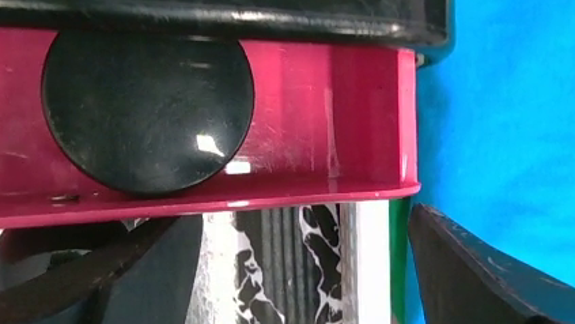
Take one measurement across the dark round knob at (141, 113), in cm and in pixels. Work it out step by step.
Physical size ≈ 4.1 cm
Edges: (45, 111), (251, 117)
Size in the image = √((251 - 45)² + (117 - 111)²) = 206 px
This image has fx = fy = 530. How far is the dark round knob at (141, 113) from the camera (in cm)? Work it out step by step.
Distance = focal length × physical size / size in the image = 530 × 4.1 / 206 = 10.5 cm
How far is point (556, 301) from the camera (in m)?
0.081
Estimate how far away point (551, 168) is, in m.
0.246
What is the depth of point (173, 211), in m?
0.115
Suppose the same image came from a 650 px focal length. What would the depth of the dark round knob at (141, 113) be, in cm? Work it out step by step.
Distance = focal length × physical size / size in the image = 650 × 4.1 / 206 = 12.9 cm
